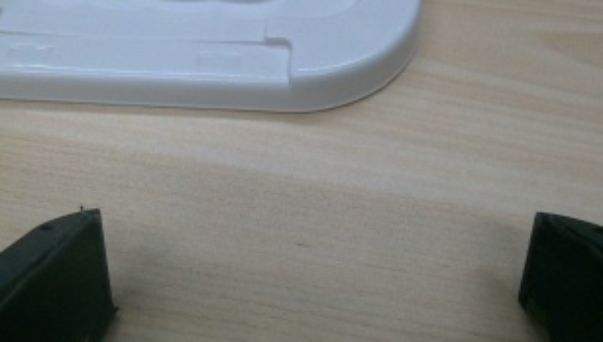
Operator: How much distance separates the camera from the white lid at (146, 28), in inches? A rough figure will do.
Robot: ~5 inches.
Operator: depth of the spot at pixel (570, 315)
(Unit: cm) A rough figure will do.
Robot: ~7 centimeters.
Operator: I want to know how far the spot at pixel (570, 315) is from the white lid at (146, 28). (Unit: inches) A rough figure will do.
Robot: ~5 inches.
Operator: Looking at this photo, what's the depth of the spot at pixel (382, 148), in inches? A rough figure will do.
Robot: ~5 inches.
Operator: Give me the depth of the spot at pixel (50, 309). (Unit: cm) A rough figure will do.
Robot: ~6 centimeters.
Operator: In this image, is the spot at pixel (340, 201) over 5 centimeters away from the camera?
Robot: Yes.
